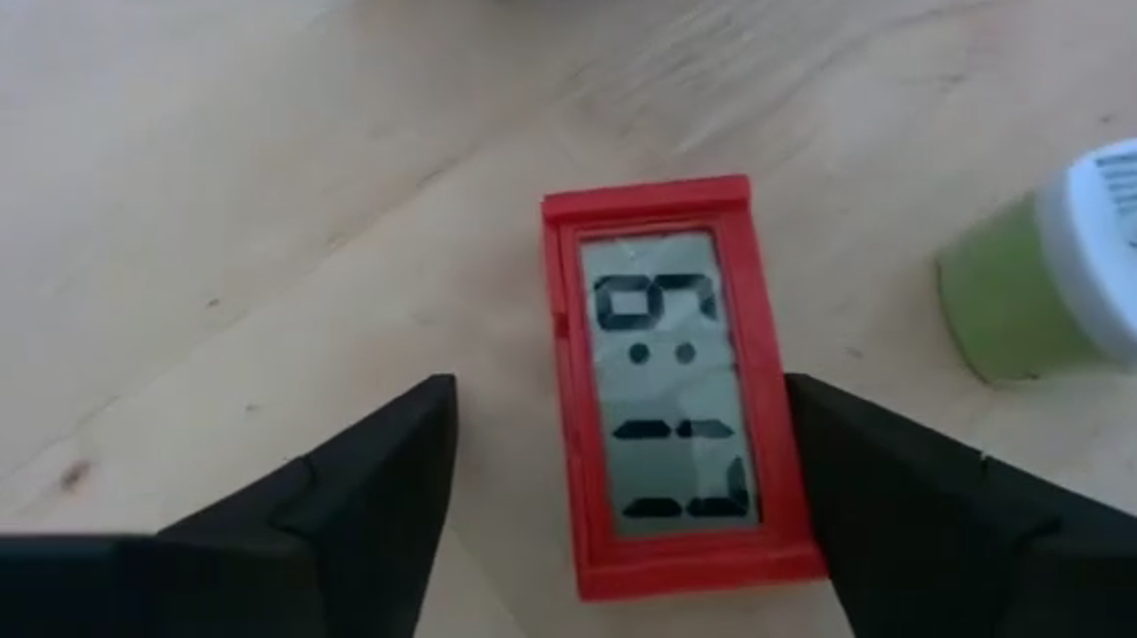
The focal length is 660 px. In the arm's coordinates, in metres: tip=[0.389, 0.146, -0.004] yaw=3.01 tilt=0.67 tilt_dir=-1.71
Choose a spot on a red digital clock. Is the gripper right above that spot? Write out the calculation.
Red digital clock: pixel (677, 386)
Spot straight below the gripper: (611, 395)
Error right in the picture ≈ 0.008 m
Error up in the picture ≈ -0.002 m
Picture right, in the arm's axes = (cos(yaw), sin(yaw)) = (cos(3.01), sin(3.01)) = (-0.991, 0.131)
Picture up, in the arm's axes = (-sin(yaw), cos(yaw)) = (-0.131, -0.991)
Move = error right × picture right + error up × picture up = 0.008 × (-0.991, 0.131) + (-0.002) × (-0.131, -0.991) = (-0.008, 0.003) m
Target = tip + move = (0.389, 0.146) + (-0.008, 0.003) = (0.381, 0.149) m
Distance to move = √((-0.008)² + 0.003²) = 0.009 m
Lined up (within 0.02 m)? 0.009 < 0.02, so yes
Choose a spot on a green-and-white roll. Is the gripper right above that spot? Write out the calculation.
Green-and-white roll: pixel (1081, 263)
Spot straight below the gripper: (611, 395)
Error right in the picture ≈ 0.060 m
Error up in the picture ≈ 0.013 m
Picture right, in the arm's axes = (cos(yaw), sin(yaw)) = (cos(3.01), sin(3.01)) = (-0.991, 0.131)
Picture up, in the arm's axes = (-sin(yaw), cos(yaw)) = (-0.131, -0.991)
Move = error right × picture right + error up × picture up = 0.060 × (-0.991, 0.131) + 0.013 × (-0.131, -0.991) = (-0.061, -0.005) m
Target = tip + move = (0.389, 0.146) + (-0.061, -0.005) = (0.328, 0.141) m
Distance to move = √((-0.061)² + (-0.005)²) = 0.061 m
Lined up (within 0.02 m)? 0.061 ≥ 0.02, so no
